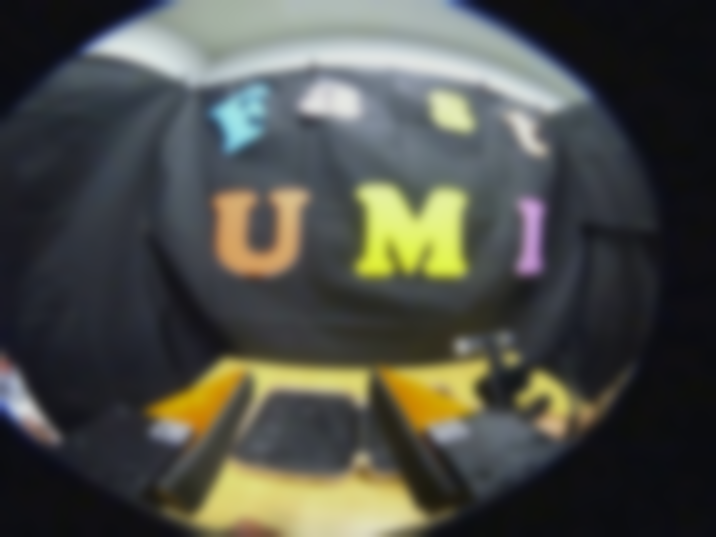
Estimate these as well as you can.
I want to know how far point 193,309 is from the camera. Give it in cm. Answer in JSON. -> {"result_cm": 61.3}
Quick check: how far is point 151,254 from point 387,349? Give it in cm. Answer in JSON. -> {"result_cm": 83.9}
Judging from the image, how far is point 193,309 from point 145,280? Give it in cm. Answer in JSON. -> {"result_cm": 20.5}
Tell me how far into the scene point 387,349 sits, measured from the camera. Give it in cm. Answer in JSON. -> {"result_cm": 68.1}
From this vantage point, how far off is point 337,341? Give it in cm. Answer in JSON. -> {"result_cm": 66.5}
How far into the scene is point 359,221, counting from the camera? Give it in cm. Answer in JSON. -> {"result_cm": 64.7}
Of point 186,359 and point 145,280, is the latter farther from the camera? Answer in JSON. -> {"result": false}
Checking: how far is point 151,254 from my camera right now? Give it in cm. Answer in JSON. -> {"result_cm": 55.0}
